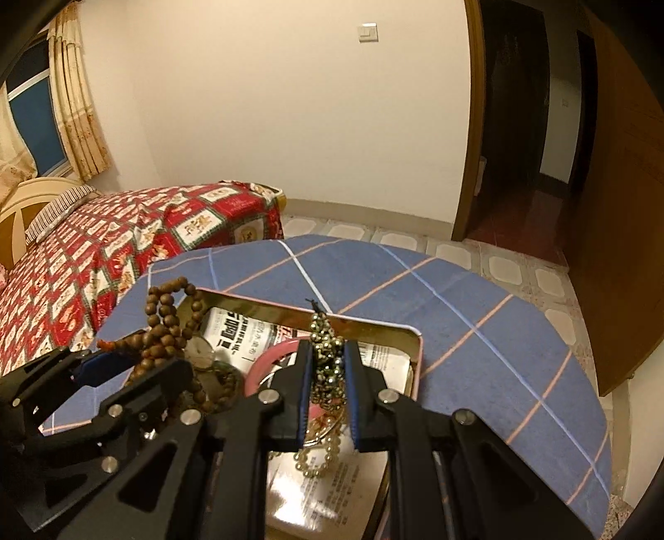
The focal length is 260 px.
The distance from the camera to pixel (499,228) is 1311 millimeters.
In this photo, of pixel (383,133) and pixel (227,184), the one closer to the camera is pixel (227,184).
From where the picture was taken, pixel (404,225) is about 1320 millimeters away.
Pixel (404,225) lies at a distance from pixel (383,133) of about 513 millimeters.
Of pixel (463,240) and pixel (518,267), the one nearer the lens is pixel (518,267).
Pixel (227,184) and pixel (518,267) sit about 1369 millimeters from each other.
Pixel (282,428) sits 68 millimeters from the camera.
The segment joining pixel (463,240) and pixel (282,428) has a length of 1443 millimeters.
